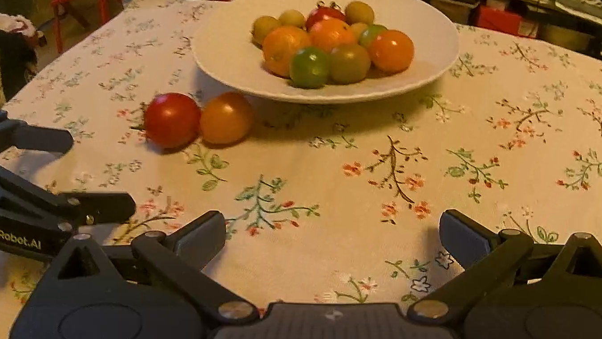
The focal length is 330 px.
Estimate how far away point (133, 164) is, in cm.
19.7
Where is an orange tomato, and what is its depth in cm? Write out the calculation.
Location: (393, 49)
Endpoints: (376, 38), (409, 66)
Apparent size = sqrt((409 - 376)^2 + (66 - 38)^2) = 43 px
True size ≈ 2.9 cm
Distance = focal length * true size / apparent size = 330 * 2.9 / 43 = 22.3 cm
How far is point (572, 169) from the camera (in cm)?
17.6
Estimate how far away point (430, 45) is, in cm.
24.6
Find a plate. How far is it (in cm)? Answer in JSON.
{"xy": [224, 51], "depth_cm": 24.0}
